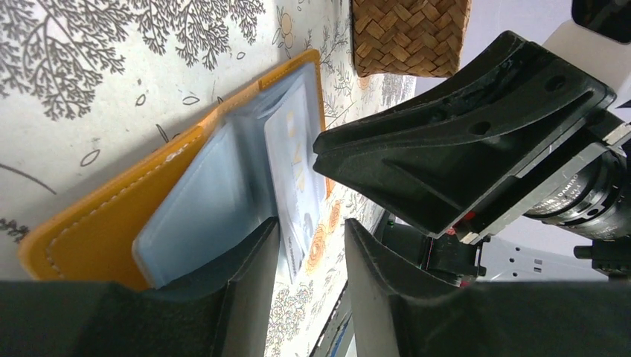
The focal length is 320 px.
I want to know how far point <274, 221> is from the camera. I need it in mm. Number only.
135

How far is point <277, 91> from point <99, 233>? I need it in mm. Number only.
89

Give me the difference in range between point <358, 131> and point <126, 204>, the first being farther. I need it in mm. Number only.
89

